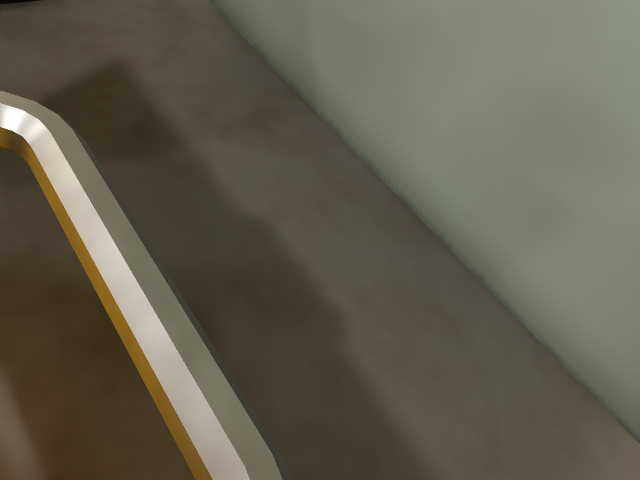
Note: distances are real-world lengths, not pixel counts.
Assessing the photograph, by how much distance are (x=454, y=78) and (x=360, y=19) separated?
9.3cm

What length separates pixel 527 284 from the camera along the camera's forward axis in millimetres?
340

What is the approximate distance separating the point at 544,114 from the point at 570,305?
0.380ft

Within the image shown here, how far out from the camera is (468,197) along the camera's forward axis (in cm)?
35.4

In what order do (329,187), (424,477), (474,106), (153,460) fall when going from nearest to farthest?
(153,460) < (424,477) < (474,106) < (329,187)

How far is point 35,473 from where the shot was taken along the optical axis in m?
0.234

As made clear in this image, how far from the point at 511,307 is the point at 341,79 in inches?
8.48

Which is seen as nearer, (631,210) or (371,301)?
(631,210)

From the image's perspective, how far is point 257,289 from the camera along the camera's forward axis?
32.3 centimetres

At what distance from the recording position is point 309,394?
286 mm

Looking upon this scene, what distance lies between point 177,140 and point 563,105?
262 millimetres

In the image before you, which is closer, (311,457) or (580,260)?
(311,457)

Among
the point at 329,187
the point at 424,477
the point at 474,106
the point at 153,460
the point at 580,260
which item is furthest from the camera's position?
the point at 329,187

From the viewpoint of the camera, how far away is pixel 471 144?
33.8cm

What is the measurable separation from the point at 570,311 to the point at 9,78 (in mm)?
429

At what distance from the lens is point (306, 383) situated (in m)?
0.290

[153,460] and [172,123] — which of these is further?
[172,123]

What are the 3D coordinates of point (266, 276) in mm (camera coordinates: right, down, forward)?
(-34, 23, 331)

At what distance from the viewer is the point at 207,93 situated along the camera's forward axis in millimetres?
439

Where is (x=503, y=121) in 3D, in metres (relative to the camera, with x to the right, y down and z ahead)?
(0.109, -0.070, 0.313)

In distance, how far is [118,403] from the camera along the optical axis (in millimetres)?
261

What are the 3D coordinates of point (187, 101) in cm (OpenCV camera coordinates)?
(-10.7, -11.2, 42.7)

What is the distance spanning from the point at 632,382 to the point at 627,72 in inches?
6.82
